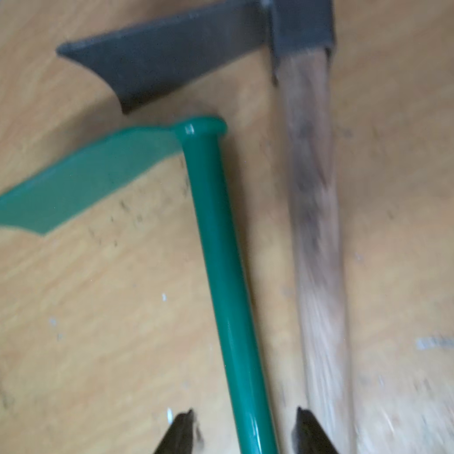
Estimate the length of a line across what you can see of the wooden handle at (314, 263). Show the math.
Physical size ≈ 2.3 cm
Opposite edges: (295, 265), (342, 262)
Apparent size = sqrt((342 - 295)^2 + (265 - 262)^2) = 47 px
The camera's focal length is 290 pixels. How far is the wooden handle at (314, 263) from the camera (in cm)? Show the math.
Distance = focal length * physical size / apparent size = 290 * 2.3 / 47 = 14.2 cm
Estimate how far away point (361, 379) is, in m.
0.164
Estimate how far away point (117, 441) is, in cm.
20.6
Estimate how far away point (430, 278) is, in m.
0.154
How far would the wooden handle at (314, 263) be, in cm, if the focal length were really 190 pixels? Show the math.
Distance = focal length * physical size / apparent size = 190 * 2.3 / 47 = 9.3 cm
